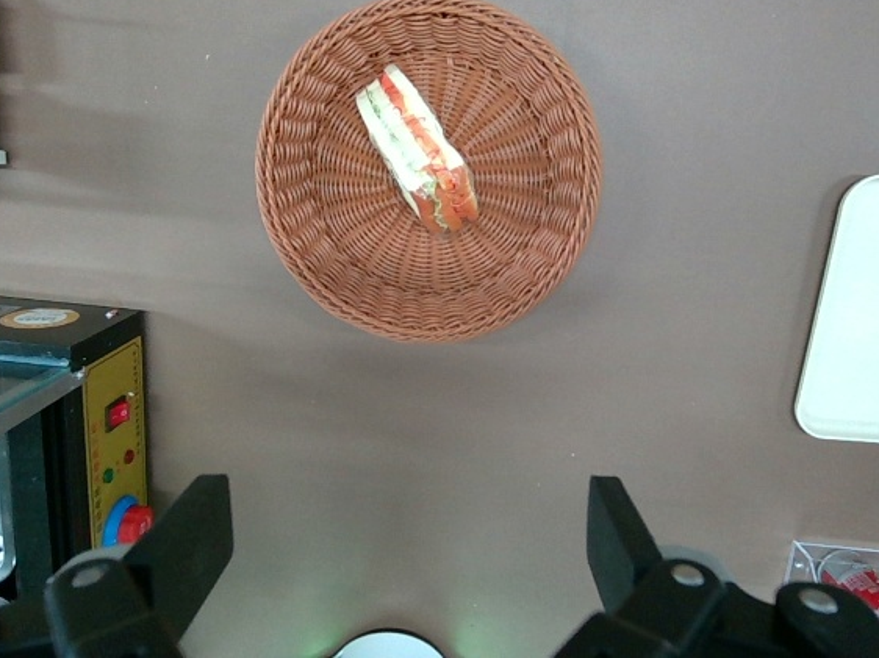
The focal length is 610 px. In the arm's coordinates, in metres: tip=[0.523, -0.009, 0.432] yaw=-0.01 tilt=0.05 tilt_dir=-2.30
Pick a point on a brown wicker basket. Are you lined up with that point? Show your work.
Brown wicker basket: at (505, 96)
Spot straight below the gripper: (459, 255)
Error right in the image ≈ 0.043 m
Error up in the image ≈ 0.144 m
Image right, in the arm's axes = (cos(yaw), sin(yaw)) = (cos(-0.01), sin(-0.01)) = (1.000, -0.010)
Image up, in the arm's axes = (-sin(yaw), cos(yaw)) = (0.010, 1.000)
Move = error right * image right + error up * image up = 0.043 * (1.000, -0.010) + 0.144 * (0.010, 1.000) = (0.044, 0.144) m
Goal = tip + move = (0.523, -0.009) + (0.044, 0.144) = (0.567, 0.135) m
Length of the move = sqrt(0.044^2 + 0.144^2) = 0.151 m
Lined up (within 0.02 m)? 0.151 >= 0.02, so no
